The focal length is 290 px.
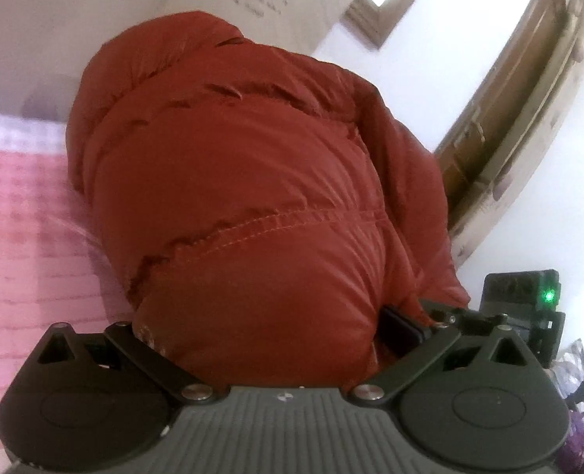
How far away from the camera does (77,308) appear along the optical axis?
135mm

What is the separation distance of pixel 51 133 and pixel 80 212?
6.40 inches

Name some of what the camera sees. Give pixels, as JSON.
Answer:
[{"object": "red puffer jacket", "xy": [249, 179]}]

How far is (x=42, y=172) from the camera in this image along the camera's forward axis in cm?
19.1

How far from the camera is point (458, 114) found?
0.778 meters

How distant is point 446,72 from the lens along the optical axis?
616mm

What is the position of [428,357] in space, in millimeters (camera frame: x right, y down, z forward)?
(39, 34, 73)

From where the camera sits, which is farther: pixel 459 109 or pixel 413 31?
pixel 459 109

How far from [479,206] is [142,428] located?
4.334 ft

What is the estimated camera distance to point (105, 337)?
78mm

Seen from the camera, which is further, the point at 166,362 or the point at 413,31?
the point at 413,31

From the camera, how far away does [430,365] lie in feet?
0.226

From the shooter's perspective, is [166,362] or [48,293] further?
[48,293]

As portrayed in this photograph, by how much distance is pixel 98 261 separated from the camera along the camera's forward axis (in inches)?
6.59

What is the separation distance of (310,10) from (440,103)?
54.7cm

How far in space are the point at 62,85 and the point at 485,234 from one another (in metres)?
1.594

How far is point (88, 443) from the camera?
35 mm

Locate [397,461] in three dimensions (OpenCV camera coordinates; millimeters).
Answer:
(19, 40, 38)
